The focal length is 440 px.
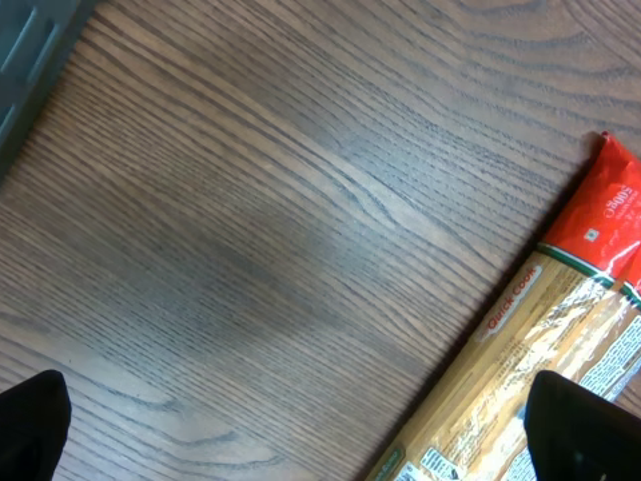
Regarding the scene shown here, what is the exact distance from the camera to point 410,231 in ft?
0.788

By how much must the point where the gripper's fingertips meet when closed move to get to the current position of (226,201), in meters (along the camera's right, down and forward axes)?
(-0.042, -0.055, 0.131)

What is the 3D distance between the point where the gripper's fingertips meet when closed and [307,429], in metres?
0.172

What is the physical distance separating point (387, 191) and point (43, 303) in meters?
0.194

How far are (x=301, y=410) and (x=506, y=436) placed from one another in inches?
4.28

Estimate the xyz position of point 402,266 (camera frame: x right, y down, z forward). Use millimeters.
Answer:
(45, 14, 242)

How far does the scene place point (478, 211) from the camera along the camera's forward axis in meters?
0.243

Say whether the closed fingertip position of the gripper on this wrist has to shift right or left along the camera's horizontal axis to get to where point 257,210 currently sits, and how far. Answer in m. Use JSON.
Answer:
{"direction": "left", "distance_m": 0.027}

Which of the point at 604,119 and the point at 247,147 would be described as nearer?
the point at 247,147

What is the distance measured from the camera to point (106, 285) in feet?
0.734

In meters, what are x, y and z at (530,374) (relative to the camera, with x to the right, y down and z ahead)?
(0.107, 0.069, 0.228)

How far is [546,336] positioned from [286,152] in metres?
0.164

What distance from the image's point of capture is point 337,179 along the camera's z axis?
0.758 ft

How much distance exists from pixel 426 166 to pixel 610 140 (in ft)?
0.332

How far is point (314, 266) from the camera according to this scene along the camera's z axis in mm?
236

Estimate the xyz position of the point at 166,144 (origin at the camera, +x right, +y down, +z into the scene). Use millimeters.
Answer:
(-79, -49, 218)

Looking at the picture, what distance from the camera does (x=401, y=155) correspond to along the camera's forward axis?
23.4 centimetres

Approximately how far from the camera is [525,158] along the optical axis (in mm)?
242

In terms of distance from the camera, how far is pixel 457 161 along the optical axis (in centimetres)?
23.8

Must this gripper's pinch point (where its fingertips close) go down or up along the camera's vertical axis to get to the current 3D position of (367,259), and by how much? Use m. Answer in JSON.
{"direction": "up", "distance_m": 0.023}

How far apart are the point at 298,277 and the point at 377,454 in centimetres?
11.8

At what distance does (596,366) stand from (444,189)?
0.397 ft

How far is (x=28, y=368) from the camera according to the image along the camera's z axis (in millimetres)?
225

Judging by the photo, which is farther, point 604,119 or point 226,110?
point 604,119
